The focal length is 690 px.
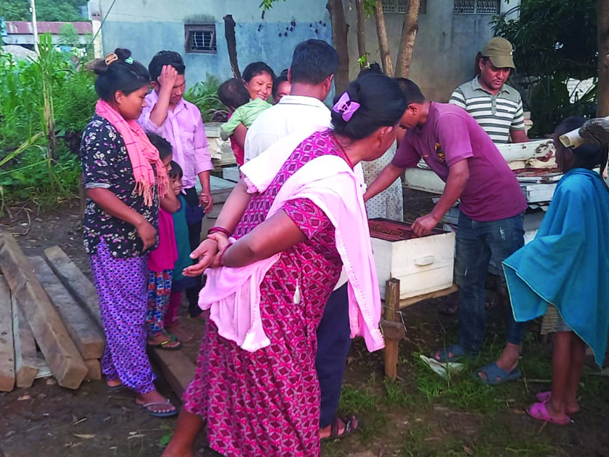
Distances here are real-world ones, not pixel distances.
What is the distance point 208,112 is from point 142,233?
24.2 feet

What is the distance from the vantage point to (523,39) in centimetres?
981

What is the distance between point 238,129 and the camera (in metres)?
4.62

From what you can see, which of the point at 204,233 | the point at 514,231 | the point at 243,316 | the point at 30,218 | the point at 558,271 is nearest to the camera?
the point at 243,316

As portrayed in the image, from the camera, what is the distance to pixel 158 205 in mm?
3703

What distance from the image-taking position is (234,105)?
5176 millimetres

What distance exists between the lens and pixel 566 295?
3389mm

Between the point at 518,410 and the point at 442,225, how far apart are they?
4.37 ft

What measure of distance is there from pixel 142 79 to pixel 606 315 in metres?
2.60

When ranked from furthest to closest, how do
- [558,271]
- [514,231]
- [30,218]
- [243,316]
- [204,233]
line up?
[30,218]
[204,233]
[514,231]
[558,271]
[243,316]

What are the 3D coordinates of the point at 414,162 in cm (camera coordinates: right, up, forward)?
(69, 41, 428)

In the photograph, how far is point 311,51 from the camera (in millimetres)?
3456

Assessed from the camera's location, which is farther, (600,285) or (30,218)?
(30,218)

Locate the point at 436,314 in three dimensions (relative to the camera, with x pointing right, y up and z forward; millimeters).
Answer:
(1010, -652, 5232)

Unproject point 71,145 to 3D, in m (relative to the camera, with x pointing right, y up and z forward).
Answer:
(-2.75, 0.99, 8.27)

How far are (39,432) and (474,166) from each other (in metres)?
2.72

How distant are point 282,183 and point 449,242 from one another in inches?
77.4

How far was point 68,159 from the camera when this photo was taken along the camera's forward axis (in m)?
8.23

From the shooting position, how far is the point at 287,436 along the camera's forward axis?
2533mm

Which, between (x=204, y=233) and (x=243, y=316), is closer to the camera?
(x=243, y=316)

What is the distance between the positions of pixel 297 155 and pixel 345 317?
956 millimetres

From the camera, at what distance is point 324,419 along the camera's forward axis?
3.28m

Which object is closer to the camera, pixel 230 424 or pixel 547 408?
pixel 230 424
